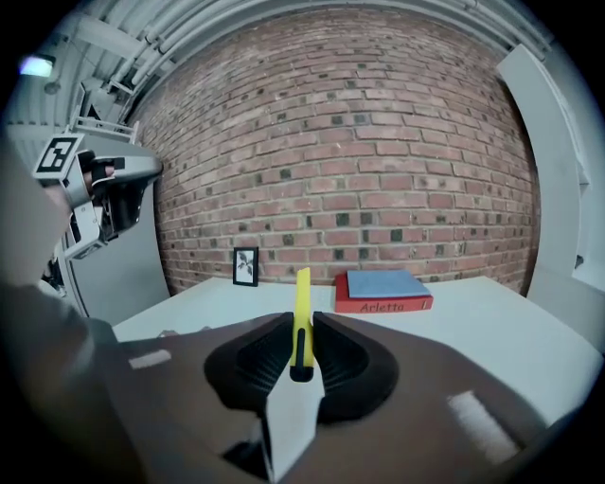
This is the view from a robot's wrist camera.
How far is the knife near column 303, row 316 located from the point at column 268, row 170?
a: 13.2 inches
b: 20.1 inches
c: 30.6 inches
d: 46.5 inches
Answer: b
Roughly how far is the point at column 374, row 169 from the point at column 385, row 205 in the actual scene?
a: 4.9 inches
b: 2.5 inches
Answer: a
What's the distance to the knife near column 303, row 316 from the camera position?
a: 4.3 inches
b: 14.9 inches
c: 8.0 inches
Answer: a
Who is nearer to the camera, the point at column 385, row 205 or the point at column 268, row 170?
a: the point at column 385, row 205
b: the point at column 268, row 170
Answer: a
